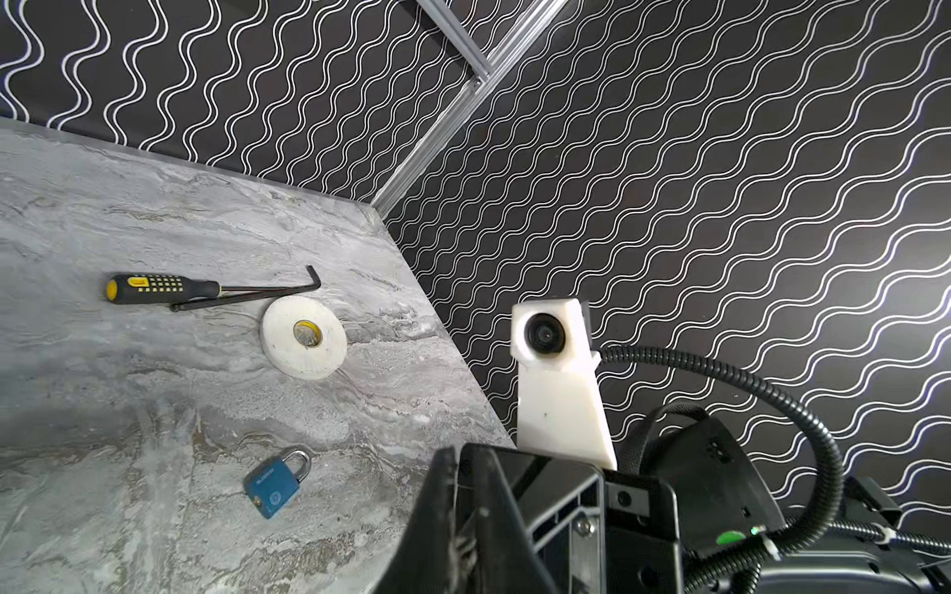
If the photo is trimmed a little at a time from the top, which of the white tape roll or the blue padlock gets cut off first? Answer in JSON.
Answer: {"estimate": "the white tape roll"}
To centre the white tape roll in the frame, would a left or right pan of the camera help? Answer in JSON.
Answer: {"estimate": "left"}
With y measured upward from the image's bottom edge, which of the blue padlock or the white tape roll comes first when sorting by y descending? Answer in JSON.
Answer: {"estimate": "the white tape roll"}
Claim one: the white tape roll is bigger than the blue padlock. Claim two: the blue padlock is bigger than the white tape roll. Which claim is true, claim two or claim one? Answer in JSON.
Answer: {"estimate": "claim one"}
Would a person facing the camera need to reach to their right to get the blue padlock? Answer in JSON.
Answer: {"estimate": "yes"}
